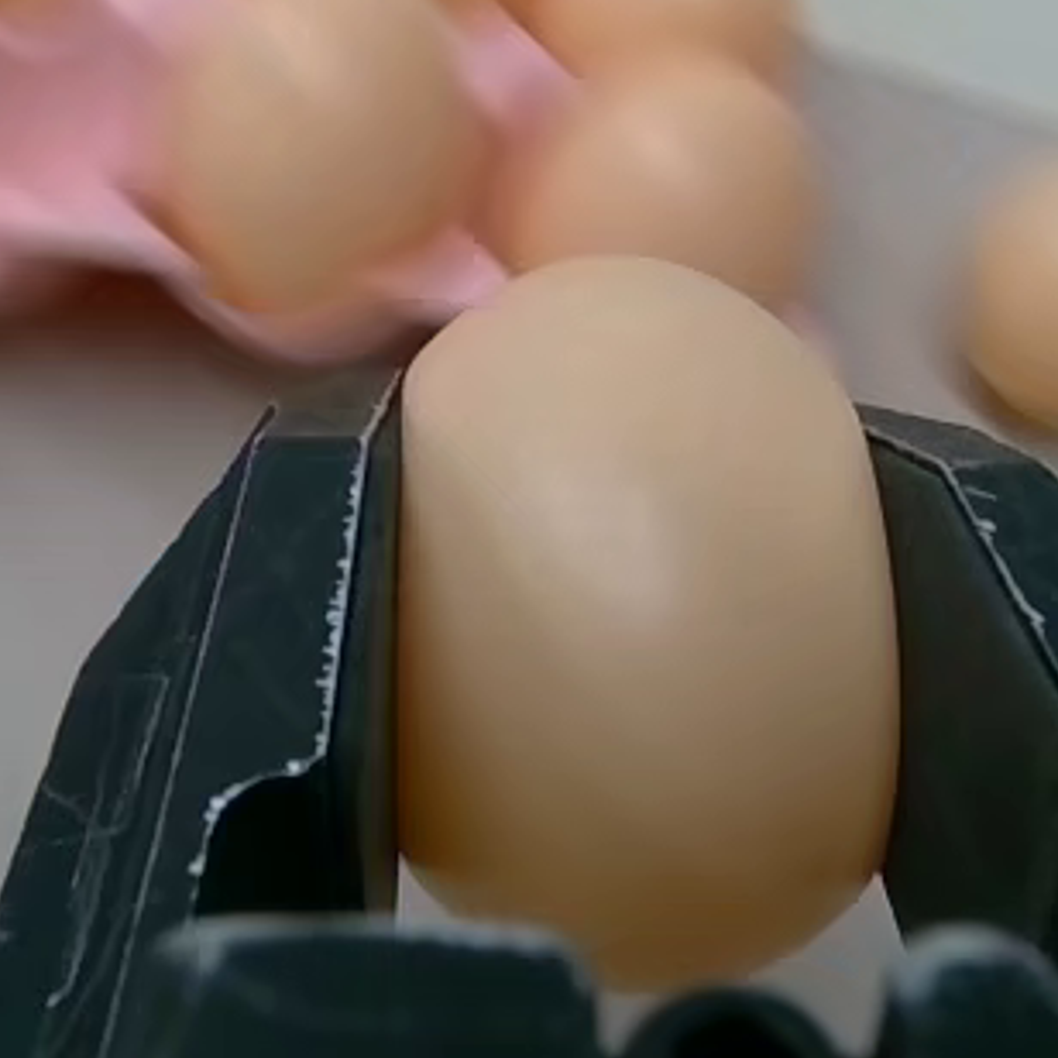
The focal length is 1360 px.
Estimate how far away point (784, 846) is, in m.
0.074
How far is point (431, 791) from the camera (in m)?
0.076
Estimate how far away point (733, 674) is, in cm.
7.3
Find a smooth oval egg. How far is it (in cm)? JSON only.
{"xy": [647, 595], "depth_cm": 7.4}
